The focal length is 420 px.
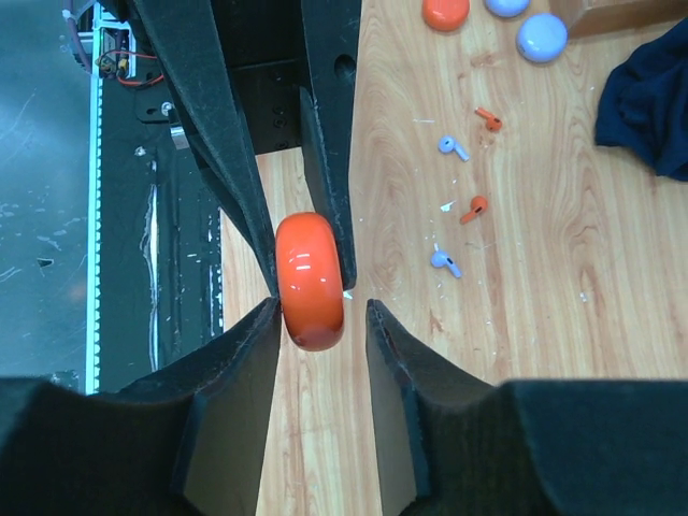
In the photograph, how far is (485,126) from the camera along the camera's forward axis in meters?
0.432

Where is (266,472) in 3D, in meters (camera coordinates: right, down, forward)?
(-0.069, 0.199, 0.381)

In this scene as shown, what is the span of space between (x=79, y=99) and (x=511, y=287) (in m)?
0.478

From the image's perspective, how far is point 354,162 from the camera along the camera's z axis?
425 mm

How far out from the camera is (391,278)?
1.341 ft

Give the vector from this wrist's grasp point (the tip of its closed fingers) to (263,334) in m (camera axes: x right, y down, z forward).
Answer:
(-0.015, 0.002, -0.035)

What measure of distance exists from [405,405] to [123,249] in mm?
407

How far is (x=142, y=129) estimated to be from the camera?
16.55 inches

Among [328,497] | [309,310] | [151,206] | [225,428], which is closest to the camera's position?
[225,428]

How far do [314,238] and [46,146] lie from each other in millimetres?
420

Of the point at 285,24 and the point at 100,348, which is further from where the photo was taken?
the point at 100,348

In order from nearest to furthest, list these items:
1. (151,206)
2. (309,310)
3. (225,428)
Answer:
(225,428)
(309,310)
(151,206)

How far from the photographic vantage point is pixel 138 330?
1.296ft

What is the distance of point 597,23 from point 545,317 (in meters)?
0.308

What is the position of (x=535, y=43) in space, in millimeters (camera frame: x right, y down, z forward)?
(201, -218, 426)

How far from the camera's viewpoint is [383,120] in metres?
0.432

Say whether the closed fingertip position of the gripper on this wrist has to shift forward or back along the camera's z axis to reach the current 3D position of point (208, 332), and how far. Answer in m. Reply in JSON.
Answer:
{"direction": "forward", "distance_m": 0.249}

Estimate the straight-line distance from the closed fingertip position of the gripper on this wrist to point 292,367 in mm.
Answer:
264

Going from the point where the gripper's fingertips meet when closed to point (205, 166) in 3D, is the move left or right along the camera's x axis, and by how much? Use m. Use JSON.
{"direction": "left", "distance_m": 0.055}

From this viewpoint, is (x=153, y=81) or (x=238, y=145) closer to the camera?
(x=238, y=145)

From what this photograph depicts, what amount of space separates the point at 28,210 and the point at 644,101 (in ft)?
2.024

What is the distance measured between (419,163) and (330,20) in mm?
305

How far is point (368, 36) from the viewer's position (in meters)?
0.445

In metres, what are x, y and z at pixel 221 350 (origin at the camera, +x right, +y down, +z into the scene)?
(-0.027, 0.022, 0.096)

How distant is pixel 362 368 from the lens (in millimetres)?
396

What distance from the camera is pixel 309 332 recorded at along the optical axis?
13.3 cm
